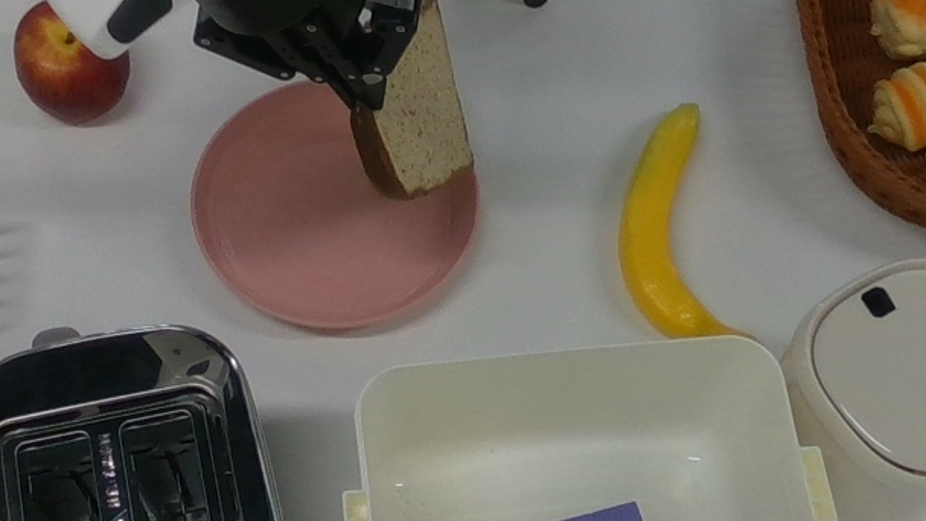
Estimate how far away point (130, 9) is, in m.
0.60
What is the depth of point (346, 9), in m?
0.68
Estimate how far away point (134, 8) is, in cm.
59.6
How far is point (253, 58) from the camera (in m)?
0.74
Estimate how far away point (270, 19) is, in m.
0.65
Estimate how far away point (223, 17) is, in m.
0.65
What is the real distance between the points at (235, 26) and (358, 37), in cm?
9.9
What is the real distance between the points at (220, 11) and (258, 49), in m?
0.09
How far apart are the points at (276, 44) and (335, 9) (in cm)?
4.6
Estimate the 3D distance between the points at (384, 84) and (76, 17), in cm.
21.4
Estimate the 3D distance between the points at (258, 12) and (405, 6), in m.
0.08
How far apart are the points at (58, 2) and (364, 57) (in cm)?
18.1
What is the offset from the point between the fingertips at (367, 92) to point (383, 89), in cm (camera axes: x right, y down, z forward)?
1.0, 0.2, -1.9
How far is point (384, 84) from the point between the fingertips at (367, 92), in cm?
2.2
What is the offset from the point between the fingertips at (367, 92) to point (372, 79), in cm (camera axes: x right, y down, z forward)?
0.4, -0.1, -3.1
